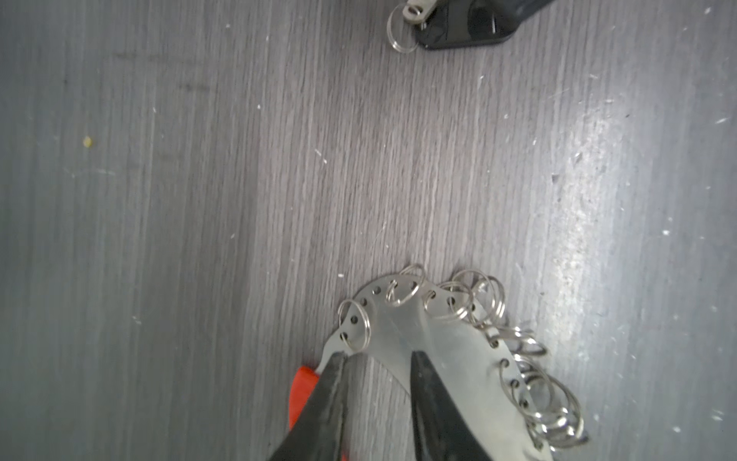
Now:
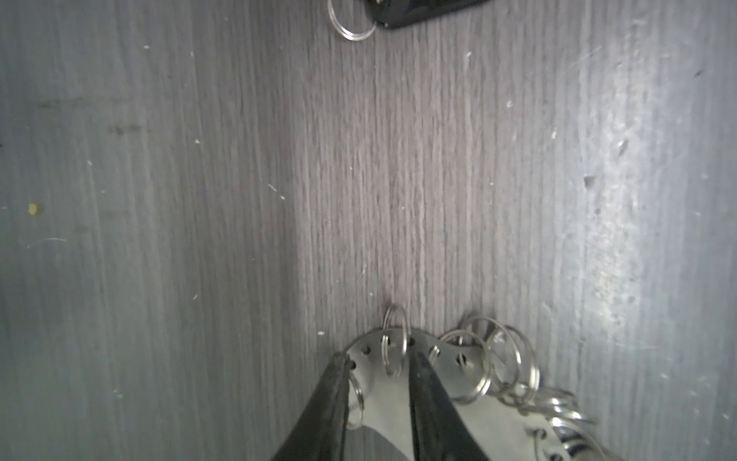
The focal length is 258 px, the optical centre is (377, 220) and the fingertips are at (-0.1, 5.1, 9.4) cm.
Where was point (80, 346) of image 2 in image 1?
[106, 273]
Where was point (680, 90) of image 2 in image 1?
[616, 125]
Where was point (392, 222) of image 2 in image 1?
[411, 191]
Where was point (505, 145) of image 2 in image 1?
[500, 145]
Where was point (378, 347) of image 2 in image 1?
[386, 288]
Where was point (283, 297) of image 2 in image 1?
[312, 242]
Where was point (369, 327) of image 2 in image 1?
[381, 272]
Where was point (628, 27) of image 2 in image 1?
[587, 79]
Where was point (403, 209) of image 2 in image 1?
[421, 182]
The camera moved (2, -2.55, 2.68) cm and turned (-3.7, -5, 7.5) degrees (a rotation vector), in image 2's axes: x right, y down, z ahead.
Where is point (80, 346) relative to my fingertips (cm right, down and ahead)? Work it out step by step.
In image 1: (106, 273)
Lens distortion: small
Corrected for the turn = (106, 273) rotated by (3.7, 5, -7.5) degrees = (160, 283)
Disparity in x = 160 - 80 = 80 px
Pixels from centre = 160 - 377 = -217 px
Depth = (focal length × move right - pixels from centre × move ahead) / disparity = (258 × 2 - (-217) × 2.68) / 80 = (516 - (-581.56)) / 80 = 1097.56 / 80 = 13.7 cm
Right of the camera ≈ -15.9 cm
Down from the camera ≈ 6.3 cm
Offset = (right, down, depth) - fingertips = (-15.9, 6.3, 13.7) - (-0.1, 5.1, 9.4) = (-15.8, 1.2, 4.3) cm
If I closed now, would that point be between the fingertips? no
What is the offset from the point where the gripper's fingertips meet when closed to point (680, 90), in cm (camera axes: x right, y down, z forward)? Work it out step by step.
In image 1: (616, 125)
Lens distortion: small
Corrected for the turn = (616, 125) rotated by (3.7, 5, -7.5) degrees = (653, 60)
Disparity in y = 60 - 90 = -30 px
Pixels from centre = 60 - 220 = -160 px
Depth = (focal length × move down - pixels from centre × move ahead) / disparity = (258 × (-2.55) - (-160) × 2.68) / (-30) = (-657.9 - (-428.8)) / (-30) = -229.1 / (-30) = 7.6 cm
Right of the camera ≈ 9.0 cm
Down from the camera ≈ -3.6 cm
Offset = (right, down, depth) - fingertips = (9.0, -3.6, 7.6) - (-0.1, 5.1, 9.4) = (9.1, -8.7, -1.8) cm
If I closed now, would that point be between the fingertips? no
